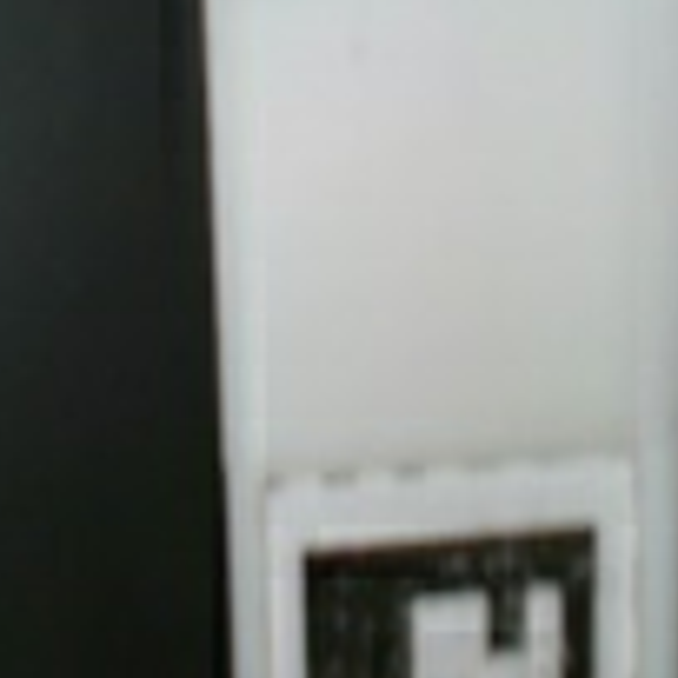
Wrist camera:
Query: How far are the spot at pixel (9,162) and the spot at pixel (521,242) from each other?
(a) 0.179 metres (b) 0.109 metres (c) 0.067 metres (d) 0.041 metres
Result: c
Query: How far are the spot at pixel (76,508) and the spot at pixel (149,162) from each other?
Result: 0.023 metres
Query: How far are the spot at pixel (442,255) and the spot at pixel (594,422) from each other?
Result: 0.012 metres
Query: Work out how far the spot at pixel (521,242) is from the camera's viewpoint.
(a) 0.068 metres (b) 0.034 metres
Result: a
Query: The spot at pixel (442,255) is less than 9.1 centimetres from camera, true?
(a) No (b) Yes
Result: b
